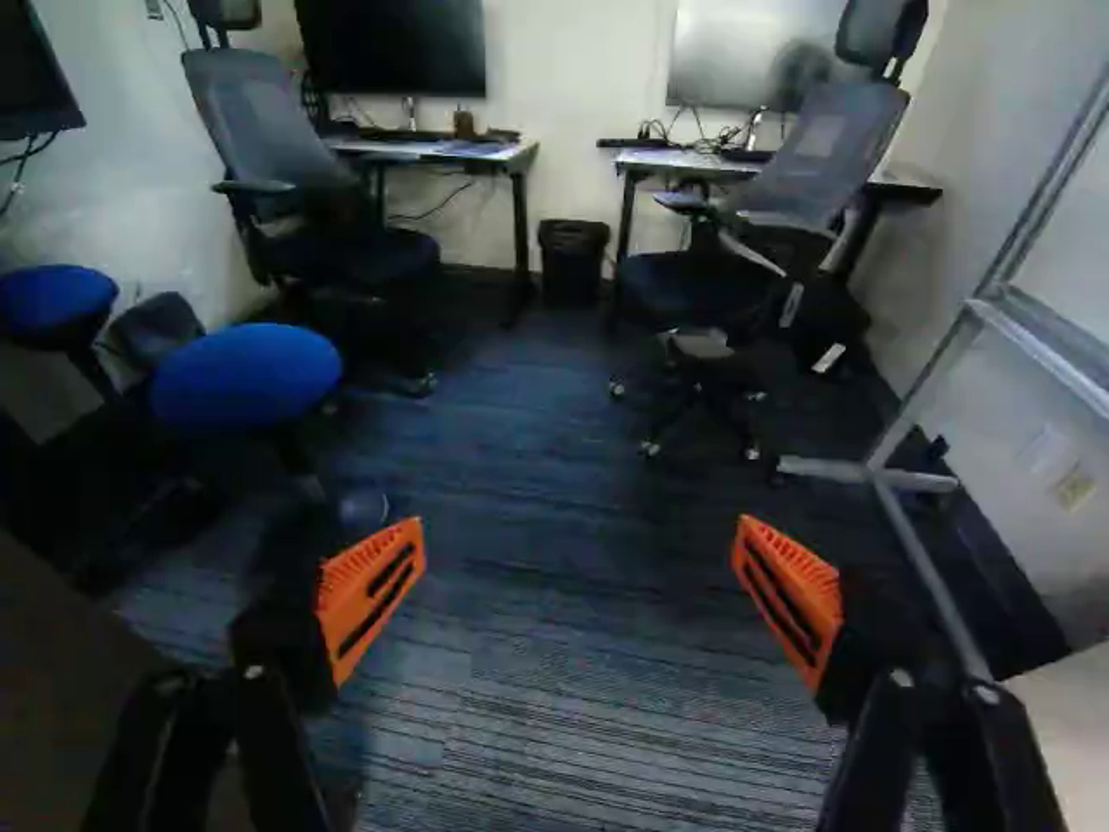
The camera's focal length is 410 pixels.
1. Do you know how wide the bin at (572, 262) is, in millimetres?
~315 millimetres
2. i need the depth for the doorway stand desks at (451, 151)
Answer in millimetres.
~1703 millimetres
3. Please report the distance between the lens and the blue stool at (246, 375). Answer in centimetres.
~76.0 centimetres
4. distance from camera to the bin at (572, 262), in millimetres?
~2182 millimetres
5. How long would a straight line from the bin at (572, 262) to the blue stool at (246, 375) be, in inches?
~68.4 inches
